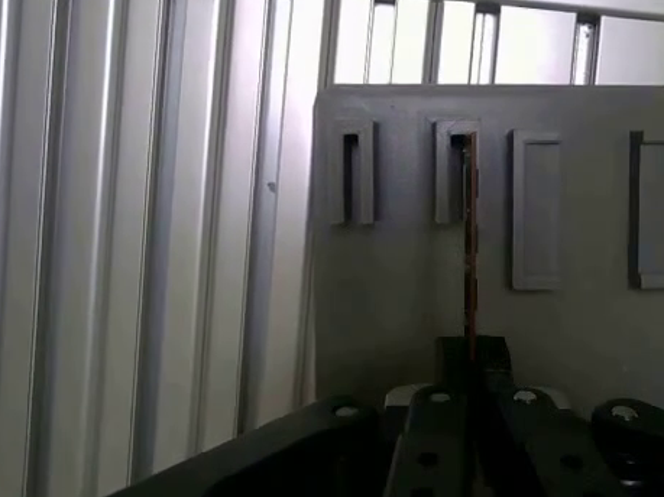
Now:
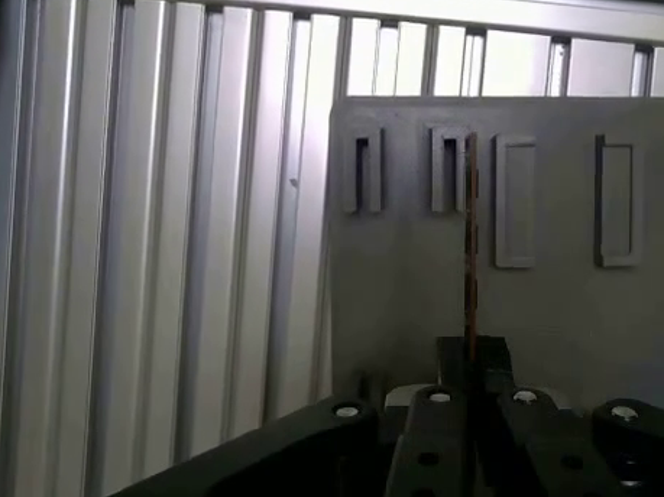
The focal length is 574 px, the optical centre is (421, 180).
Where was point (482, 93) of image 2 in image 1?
[495, 80]
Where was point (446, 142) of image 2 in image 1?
[453, 139]
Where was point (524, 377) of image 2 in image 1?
hidden
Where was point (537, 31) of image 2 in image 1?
[560, 7]
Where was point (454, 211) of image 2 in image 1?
[461, 220]
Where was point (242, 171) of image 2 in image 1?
[210, 172]
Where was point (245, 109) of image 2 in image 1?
[213, 99]
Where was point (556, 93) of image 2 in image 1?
[581, 81]
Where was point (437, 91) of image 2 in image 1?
[442, 79]
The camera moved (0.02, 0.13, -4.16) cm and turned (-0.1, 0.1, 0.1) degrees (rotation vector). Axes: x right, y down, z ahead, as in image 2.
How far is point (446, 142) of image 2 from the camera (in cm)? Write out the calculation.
Match in image 1: (453, 139)
Lens distortion: small
Without the rotation = (453, 139) rotated by (0.1, -0.1, -0.1) degrees = (452, 138)
Disparity in x = 452 - 446 = 6 px, too small to triangulate
Depth ≈ 24.6 cm
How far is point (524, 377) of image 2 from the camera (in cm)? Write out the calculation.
Match in image 1: hidden, so can't triangulate
Depth ≈ 26.0 cm
